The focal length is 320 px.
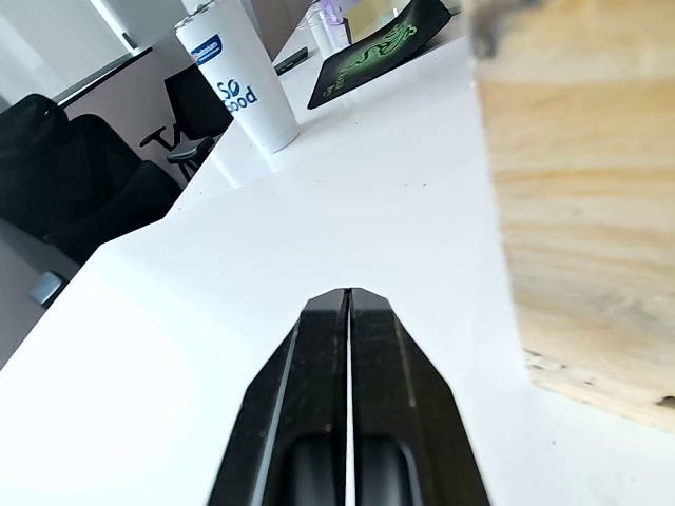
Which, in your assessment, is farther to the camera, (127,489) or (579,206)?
(127,489)

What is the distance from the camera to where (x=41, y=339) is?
38.6 cm

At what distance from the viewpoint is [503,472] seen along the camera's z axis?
116 mm

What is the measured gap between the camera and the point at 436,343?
159mm

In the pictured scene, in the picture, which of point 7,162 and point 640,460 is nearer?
point 640,460

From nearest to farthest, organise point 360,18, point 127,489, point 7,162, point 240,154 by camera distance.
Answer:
point 127,489 < point 240,154 < point 360,18 < point 7,162

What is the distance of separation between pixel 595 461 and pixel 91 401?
0.329 meters

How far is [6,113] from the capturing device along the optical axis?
106.4 cm

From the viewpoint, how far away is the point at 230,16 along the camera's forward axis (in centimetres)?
36.3

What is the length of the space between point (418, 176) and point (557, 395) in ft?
0.617

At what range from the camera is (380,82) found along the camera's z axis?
45.8cm

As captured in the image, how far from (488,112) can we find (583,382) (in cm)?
9.8

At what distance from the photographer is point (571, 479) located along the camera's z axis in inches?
4.19

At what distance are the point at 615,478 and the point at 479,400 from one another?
4.7cm

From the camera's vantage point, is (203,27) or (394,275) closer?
(394,275)

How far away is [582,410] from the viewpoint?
0.384 feet

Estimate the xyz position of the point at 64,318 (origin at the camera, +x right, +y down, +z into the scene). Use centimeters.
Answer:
(-34.5, 5.2, 39.4)

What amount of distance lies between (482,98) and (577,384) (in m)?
0.104

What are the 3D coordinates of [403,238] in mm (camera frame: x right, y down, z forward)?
(40, -26, 219)

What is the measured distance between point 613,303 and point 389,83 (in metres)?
0.448

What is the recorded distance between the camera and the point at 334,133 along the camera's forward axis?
16.03 inches

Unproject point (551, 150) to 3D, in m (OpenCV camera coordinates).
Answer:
(0.039, -0.024, 0.060)

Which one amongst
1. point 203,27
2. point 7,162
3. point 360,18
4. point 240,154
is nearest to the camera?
point 203,27
